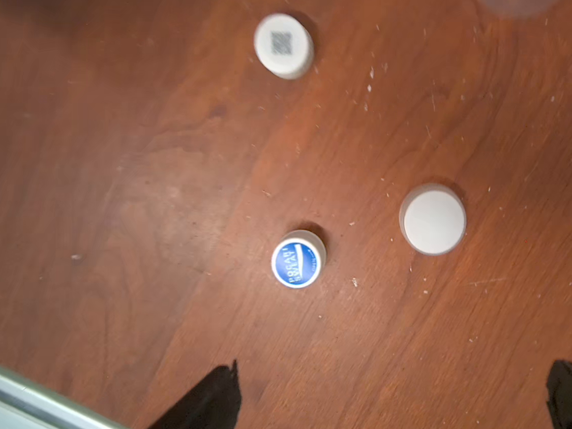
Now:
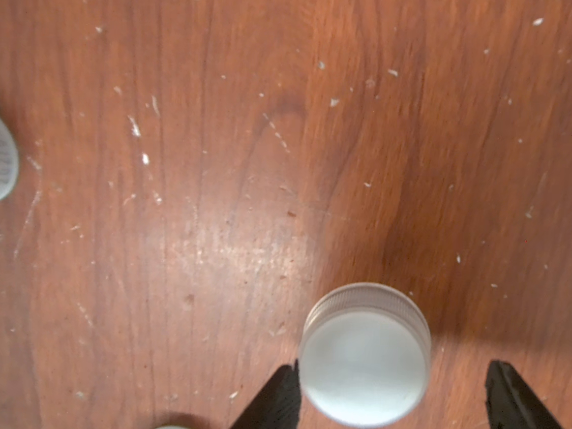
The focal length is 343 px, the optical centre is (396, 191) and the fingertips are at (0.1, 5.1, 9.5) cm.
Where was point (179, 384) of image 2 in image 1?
[326, 207]
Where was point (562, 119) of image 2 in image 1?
[550, 142]
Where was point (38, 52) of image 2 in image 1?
[345, 24]
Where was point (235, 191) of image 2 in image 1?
[402, 119]
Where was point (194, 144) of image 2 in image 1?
[394, 91]
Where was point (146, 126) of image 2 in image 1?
[377, 74]
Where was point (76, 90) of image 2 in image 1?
[353, 47]
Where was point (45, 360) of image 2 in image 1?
[260, 167]
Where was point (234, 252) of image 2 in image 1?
[388, 147]
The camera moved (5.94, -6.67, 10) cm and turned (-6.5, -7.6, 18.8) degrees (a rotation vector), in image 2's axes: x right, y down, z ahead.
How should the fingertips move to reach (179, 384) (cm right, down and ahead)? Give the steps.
Same point in image 1: (326, 207)
Lens distortion: small
Without the rotation = (326, 207) rotated by (6.5, 7.6, -18.8) degrees = (374, 183)
Shift in y = 183 − 384 = -201 px
Pixels from centre = 183 − 191 = -8 px
Depth = (focal length × move down − pixels from centre × move ahead) / shift = (343 × (-6.67) − (-8) × 10) / (-201) = (-2287.81 − (-80)) / (-201) = -2207.81 / (-201) = 11.0 cm
Right of the camera ≈ -6.9 cm
Down from the camera ≈ 5.8 cm
From the fingertips = (right, down, depth) − fingertips = (-6.9, 5.8, 11.0) − (0.1, 5.1, 9.5) = (-7.0, 0.7, 1.5) cm
Between the fingers? no
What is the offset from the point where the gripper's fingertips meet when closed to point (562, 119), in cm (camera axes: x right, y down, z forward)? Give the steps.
Same point in image 1: (550, 142)
Lens distortion: small
Without the rotation = (550, 142) rotated by (6.5, 7.6, -18.8) degrees = (580, 37)
Shift in y = 37 − 119 = -82 px
Pixels from centre = 37 − 191 = -154 px
Depth = (focal length × move down − pixels from centre × move ahead) / shift = (343 × (-6.67) − (-154) × 10) / (-82) = (-2287.81 − (-1540)) / (-82) = -747.81 / (-82) = 9.1 cm
Right of the camera = (x − centre x) × depth / focal length = (562 − 396) × 9.1 / 343 = 4.4 cm
Down from the camera = (y − centre y) × depth / focal length = (119 − 191) × 9.1 / 343 = -1.9 cm
From the fingertips = (right, down, depth) − fingertips = (4.4, -1.9, 9.1) − (0.1, 5.1, 9.5) = (4.3, -7.0, -0.4) cm
Between the fingers? no
